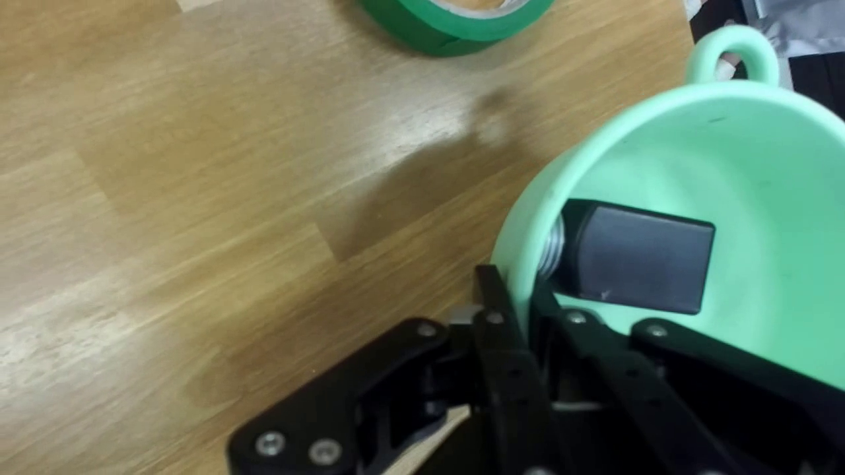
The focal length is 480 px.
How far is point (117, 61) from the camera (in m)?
0.161
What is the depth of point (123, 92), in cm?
16.2
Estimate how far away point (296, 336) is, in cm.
19.2
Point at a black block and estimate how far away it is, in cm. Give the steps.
Position in the image: (643, 258)
Opposite edges: (561, 244), (707, 272)
Size in pixels = √((707 − 561)² + (272 − 244)²) = 149 px
Actual size ≈ 5.4 cm
Depth = focal length × actual size / size in pixels = 480 × 5.4 / 149 = 17.4 cm
